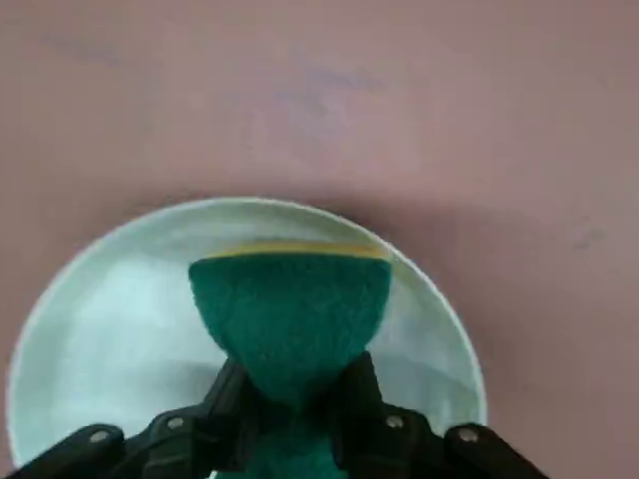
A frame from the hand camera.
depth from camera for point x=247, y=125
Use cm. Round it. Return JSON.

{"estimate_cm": 16}

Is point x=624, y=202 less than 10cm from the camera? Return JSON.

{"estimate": false}

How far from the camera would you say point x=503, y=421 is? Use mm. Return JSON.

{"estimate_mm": 172}

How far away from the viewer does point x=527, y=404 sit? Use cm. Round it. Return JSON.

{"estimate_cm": 17}

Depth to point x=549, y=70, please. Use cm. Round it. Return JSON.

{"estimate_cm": 15}

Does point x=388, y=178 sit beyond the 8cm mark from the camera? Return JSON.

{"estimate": true}

